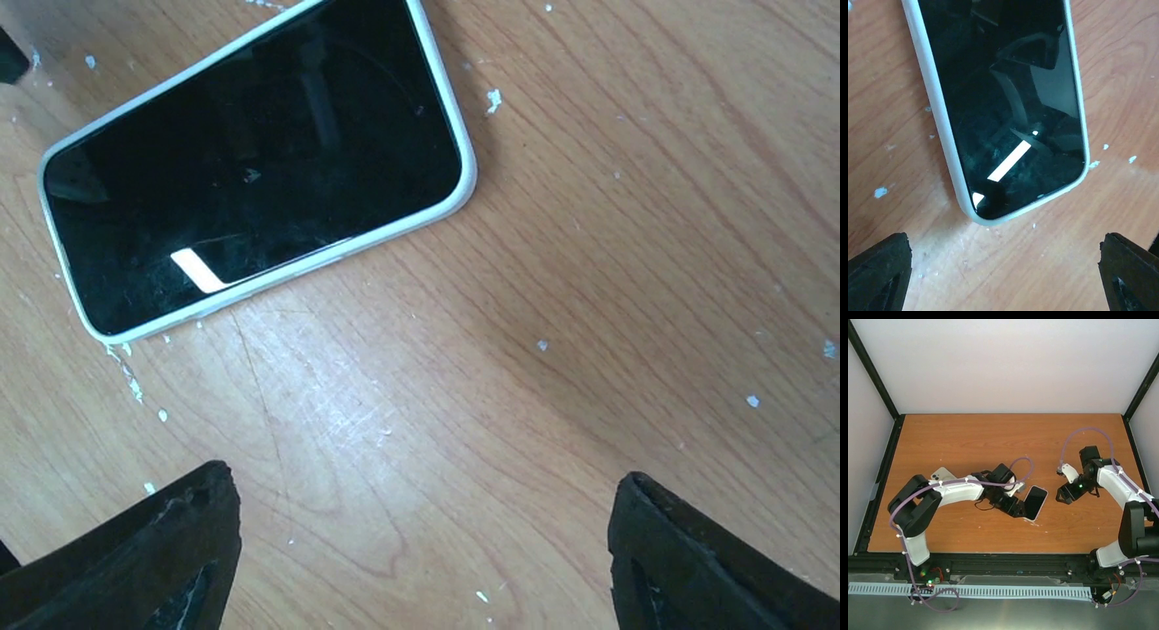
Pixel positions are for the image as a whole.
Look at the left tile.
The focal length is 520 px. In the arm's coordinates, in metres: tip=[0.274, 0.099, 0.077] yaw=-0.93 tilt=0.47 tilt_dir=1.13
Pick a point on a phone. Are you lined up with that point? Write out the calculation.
Phone: pixel (256, 171)
Spot straight below the gripper: (479, 400)
Error right in the image: about -0.070 m
Error up in the image: about 0.073 m
Image right, in the arm's axes = (cos(yaw), sin(yaw)) = (cos(-0.93), sin(-0.93)) = (0.598, -0.802)
Image up, in the arm's axes = (-sin(yaw), cos(yaw)) = (0.802, 0.598)
Move = error right * image right + error up * image up = -0.070 * (0.598, -0.802) + 0.073 * (0.802, 0.598) = (0.017, 0.100) m
Target = tip + move = (0.274, 0.099) + (0.017, 0.100) = (0.291, 0.199) m
Length of the move = sqrt(0.017^2 + 0.100^2) = 0.101 m
Lined up (within 0.02 m)? 0.101 >= 0.02, so no
